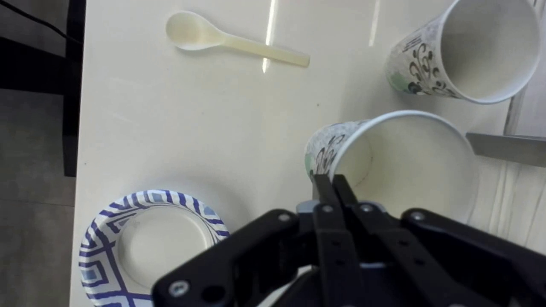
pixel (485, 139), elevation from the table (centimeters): 3.1
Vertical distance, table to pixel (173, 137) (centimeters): 0.0
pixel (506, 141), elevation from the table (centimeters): 6.5
